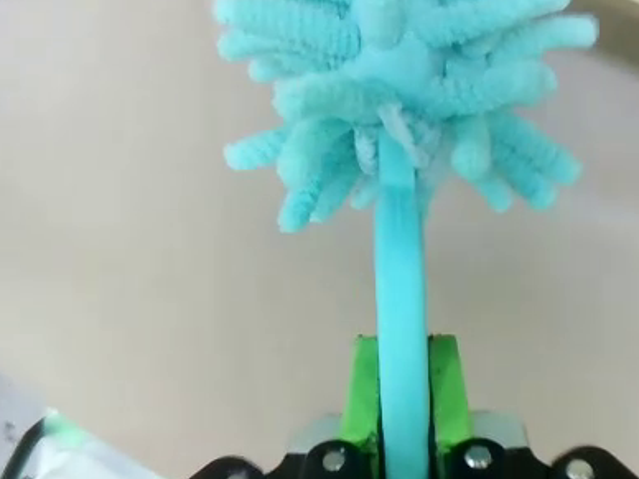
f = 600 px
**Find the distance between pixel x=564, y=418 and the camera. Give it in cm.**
Roughly 35.5 cm.

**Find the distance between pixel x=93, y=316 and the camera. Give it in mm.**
Roughly 458 mm.

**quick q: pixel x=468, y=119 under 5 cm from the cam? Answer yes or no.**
No.

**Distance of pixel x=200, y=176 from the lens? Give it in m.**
Roughly 0.414 m.

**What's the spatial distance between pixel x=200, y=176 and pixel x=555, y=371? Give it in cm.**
Roughly 27.4 cm.

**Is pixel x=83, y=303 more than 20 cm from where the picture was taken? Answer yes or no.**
Yes.

